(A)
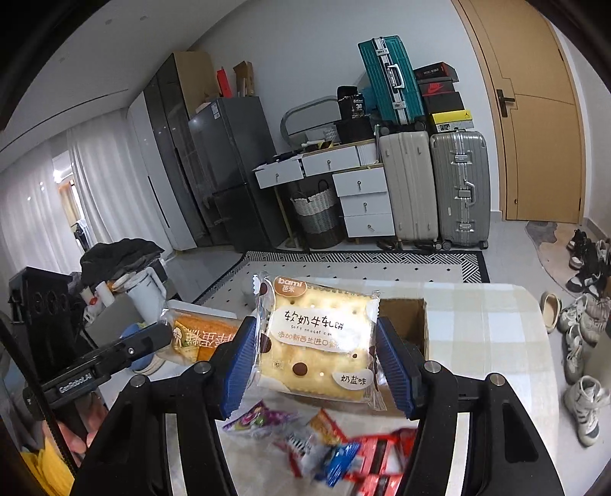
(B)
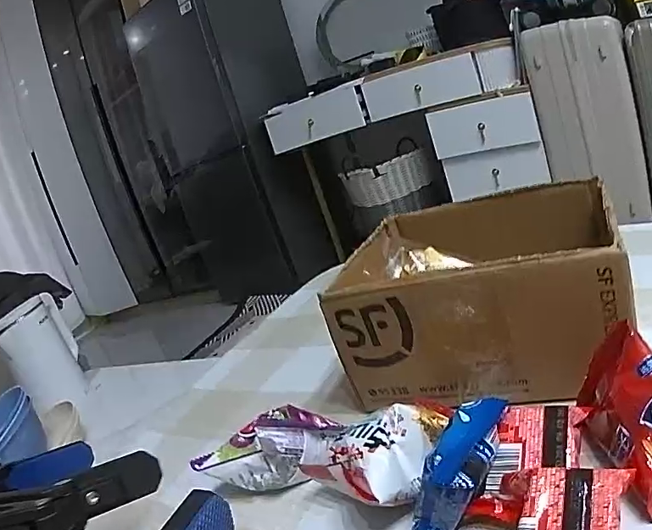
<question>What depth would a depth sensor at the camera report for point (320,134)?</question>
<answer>213 centimetres.</answer>
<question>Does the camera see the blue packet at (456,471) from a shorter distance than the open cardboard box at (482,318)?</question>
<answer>Yes.</answer>
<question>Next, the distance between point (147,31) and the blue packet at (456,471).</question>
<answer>277 centimetres.</answer>
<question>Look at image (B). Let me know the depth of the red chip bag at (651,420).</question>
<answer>24 centimetres.</answer>
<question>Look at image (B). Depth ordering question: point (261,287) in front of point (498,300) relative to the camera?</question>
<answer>No.</answer>
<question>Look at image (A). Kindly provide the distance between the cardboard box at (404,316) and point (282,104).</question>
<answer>246 centimetres.</answer>
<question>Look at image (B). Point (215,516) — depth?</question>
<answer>10 centimetres.</answer>
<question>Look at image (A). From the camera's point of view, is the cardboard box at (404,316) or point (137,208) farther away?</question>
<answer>Point (137,208).</answer>
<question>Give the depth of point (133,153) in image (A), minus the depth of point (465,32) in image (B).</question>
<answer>93 centimetres.</answer>
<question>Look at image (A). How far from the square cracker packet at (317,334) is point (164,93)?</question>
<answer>351 centimetres.</answer>
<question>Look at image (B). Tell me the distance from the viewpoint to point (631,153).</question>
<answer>151 centimetres.</answer>
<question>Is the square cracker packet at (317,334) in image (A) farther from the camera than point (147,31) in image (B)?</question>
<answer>No.</answer>
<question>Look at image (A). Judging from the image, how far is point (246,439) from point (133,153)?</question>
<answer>429 centimetres.</answer>
